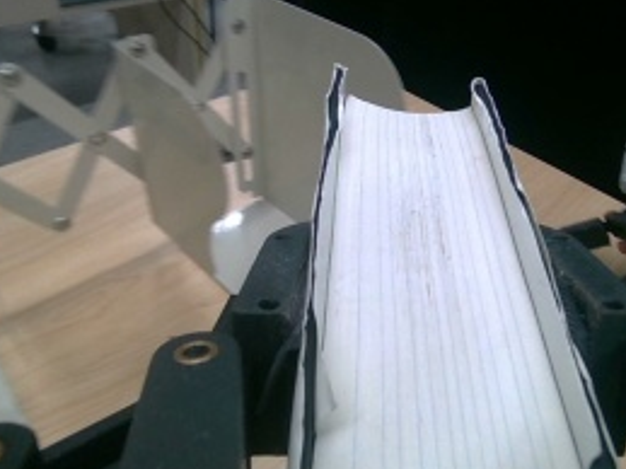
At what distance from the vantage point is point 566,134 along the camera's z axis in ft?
3.352

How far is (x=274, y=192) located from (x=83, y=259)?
0.492 feet

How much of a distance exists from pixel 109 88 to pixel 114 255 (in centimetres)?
13.0

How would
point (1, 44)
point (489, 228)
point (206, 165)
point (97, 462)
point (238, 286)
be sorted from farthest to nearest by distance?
point (1, 44) → point (238, 286) → point (206, 165) → point (489, 228) → point (97, 462)

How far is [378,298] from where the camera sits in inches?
3.44

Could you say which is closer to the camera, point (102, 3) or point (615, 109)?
point (615, 109)

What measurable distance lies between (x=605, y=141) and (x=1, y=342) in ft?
3.259

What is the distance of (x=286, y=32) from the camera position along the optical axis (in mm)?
337

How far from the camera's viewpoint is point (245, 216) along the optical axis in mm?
436

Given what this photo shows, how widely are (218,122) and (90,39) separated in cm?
195.9

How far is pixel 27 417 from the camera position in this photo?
304mm

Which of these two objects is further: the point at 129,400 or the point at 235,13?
the point at 235,13

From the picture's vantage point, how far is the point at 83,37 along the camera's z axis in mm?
2082

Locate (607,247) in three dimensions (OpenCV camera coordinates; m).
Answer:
(0.237, 0.011, 0.401)

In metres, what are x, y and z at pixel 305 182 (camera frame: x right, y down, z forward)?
(-0.005, -0.039, 0.396)

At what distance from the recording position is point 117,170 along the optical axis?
47.6 cm

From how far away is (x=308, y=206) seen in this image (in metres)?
0.409

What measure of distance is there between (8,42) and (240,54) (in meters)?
2.023

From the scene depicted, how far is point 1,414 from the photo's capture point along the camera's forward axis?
30.3cm

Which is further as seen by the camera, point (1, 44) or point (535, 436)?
point (1, 44)

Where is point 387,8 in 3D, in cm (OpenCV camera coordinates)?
(20.5, -61.4, 140.9)

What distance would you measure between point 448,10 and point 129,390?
1.175m

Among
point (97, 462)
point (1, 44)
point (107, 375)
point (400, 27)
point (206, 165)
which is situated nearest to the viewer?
point (97, 462)
